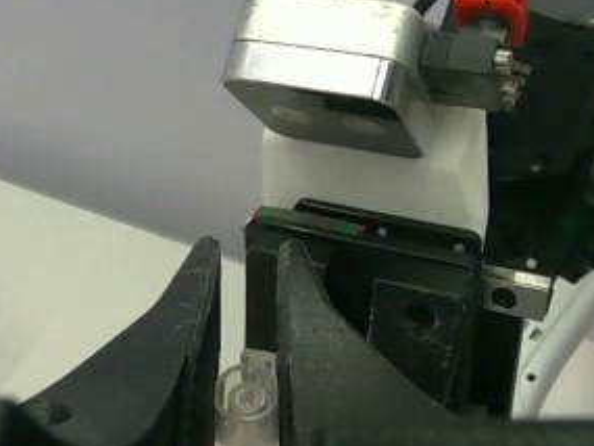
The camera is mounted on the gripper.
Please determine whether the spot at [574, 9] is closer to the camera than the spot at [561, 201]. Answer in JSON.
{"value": true}
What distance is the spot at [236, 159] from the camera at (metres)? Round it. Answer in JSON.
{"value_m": 0.84}
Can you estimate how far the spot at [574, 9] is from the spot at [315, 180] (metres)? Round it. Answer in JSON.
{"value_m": 0.10}
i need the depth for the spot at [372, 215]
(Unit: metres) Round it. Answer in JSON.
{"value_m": 0.21}
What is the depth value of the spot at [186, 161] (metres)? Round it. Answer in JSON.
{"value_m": 0.85}
